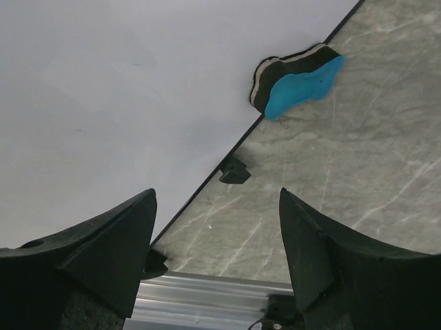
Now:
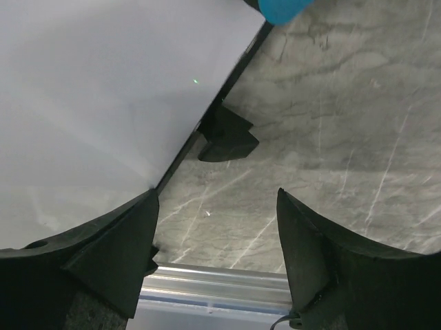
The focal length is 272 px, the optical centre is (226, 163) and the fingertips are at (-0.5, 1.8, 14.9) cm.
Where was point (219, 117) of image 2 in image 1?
[230, 160]
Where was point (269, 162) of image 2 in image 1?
[254, 190]
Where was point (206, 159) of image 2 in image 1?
[223, 181]
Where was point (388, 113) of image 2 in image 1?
[320, 163]
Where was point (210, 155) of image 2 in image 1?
[225, 179]
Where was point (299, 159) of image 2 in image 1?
[272, 188]
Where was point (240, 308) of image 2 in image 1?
[222, 316]
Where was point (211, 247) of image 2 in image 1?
[207, 255]
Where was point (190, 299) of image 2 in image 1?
[182, 309]
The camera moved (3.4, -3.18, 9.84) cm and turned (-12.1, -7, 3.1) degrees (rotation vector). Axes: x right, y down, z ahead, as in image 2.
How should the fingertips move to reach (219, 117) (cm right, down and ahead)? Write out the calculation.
In image 1: (230, 160)
Lens distortion: small
Corrected for the turn = (230, 160) rotated by (12.1, 7, -3.1) degrees = (262, 100)
Parallax in x = 262 - 219 = 43 px
Pixels from centre = 262 - 226 = 36 px
Depth = (focal length × move right - pixels from centre × move ahead) / parallax = (272 × 3.4 - 36 × 9.84) / 43 = (924.8 - 354.24) / 43 = 570.56 / 43 = 13.3 cm
Right of the camera = (x - centre x) × depth / focal length = (219 - 226) × 13.3 / 272 = -0.3 cm
Down from the camera = (y - centre y) × depth / focal length = (117 - 163) × 13.3 / 272 = -2.2 cm
From the fingertips = (right, down, depth) - fingertips = (-0.3, -2.2, 13.3) - (-0.5, 1.8, 14.9) = (0.2, -4.0, -1.6) cm
Between the fingers? no
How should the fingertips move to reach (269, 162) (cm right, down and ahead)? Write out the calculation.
In image 1: (254, 190)
Lens distortion: small
Corrected for the turn = (254, 190) rotated by (12.1, 7, -3.1) degrees = (288, 130)
Parallax in y = 130 - 162 = -32 px
Pixels from centre = 130 - 163 = -33 px
Depth = (focal length × move down - pixels from centre × move ahead) / parallax = (272 × (-3.18) - (-33) × 9.84) / (-32) = (-864.96 - (-324.72)) / (-32) = -540.24 / (-32) = 16.9 cm
Right of the camera = (x - centre x) × depth / focal length = (269 - 226) × 16.9 / 272 = 2.7 cm
Down from the camera = (y - centre y) × depth / focal length = (162 - 163) × 16.9 / 272 = -0.1 cm
From the fingertips = (right, down, depth) - fingertips = (2.7, -0.1, 16.9) - (-0.5, 1.8, 14.9) = (3.2, -1.9, 2.0) cm
Between the fingers? no
